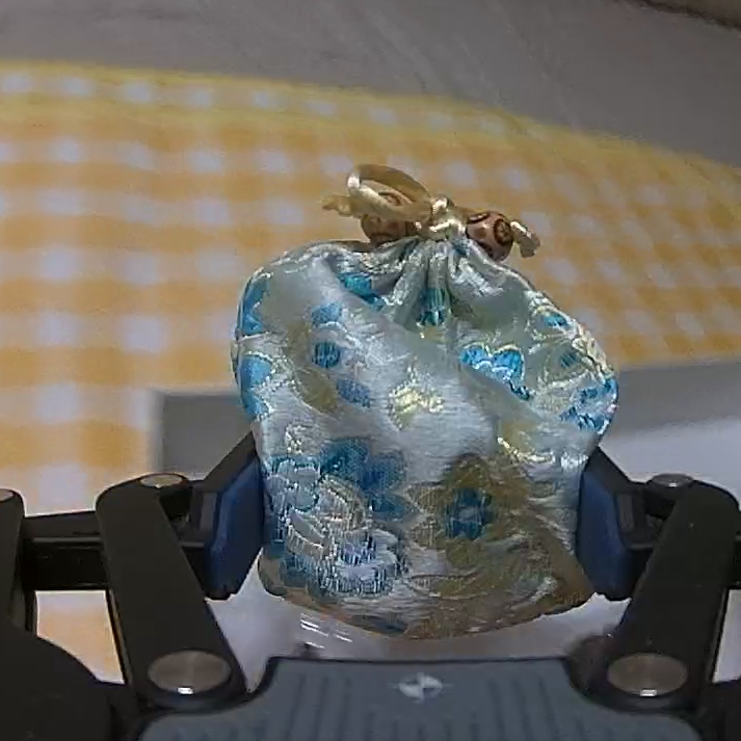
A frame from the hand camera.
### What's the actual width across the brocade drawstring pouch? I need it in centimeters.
6.2 cm

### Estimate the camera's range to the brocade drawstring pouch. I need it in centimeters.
12.0 cm

